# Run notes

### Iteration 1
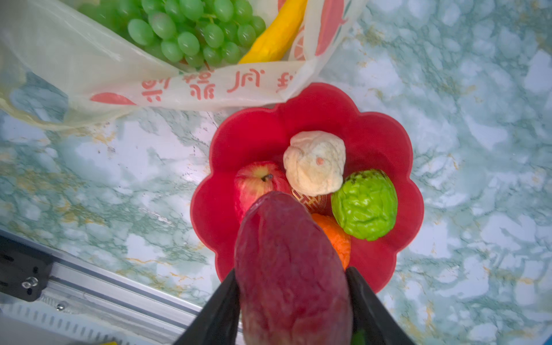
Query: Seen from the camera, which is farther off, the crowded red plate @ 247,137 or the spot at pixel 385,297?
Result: The spot at pixel 385,297
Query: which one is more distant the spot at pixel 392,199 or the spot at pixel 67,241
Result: The spot at pixel 67,241
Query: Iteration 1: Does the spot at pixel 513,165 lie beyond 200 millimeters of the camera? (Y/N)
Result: Y

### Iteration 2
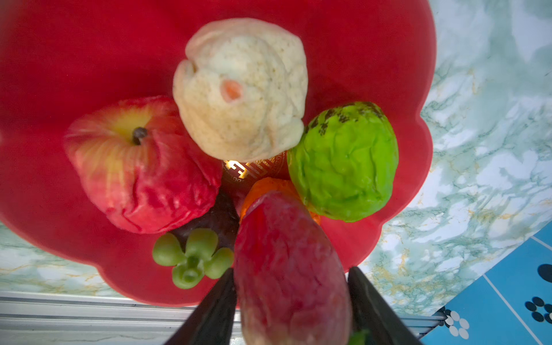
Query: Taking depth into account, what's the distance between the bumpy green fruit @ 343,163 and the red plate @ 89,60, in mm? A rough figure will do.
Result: 136 millimeters

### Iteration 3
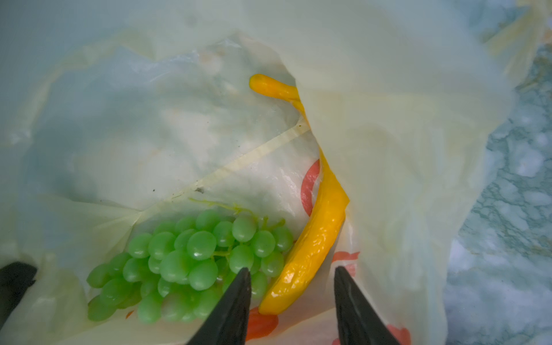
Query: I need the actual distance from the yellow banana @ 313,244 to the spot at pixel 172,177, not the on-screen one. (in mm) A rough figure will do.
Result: 135 millimeters

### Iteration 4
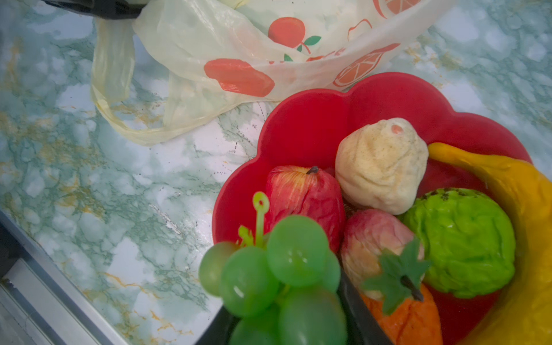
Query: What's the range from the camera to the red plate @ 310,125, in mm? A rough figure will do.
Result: 175 millimeters
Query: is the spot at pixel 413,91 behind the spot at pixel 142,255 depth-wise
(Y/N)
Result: N
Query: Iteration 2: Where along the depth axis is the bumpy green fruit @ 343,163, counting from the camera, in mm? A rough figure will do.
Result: 103 millimeters
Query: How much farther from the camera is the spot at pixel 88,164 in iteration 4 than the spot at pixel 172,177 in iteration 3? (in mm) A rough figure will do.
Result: 37 millimeters
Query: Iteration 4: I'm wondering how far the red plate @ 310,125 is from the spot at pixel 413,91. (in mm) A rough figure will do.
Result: 88 millimeters
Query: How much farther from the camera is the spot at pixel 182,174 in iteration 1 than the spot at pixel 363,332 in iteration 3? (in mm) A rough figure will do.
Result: 183 millimeters
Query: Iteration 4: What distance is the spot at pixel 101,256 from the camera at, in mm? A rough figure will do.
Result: 195 millimeters
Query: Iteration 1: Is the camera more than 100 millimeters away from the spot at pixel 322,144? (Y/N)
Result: Y
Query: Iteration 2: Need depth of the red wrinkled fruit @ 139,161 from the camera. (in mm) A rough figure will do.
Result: 85 millimeters
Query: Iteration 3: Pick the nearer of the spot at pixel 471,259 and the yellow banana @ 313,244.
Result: The yellow banana @ 313,244
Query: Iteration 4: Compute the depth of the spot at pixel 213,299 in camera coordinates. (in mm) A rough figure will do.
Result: 186 millimeters
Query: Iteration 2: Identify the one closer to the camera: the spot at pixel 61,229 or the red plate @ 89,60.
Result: The red plate @ 89,60
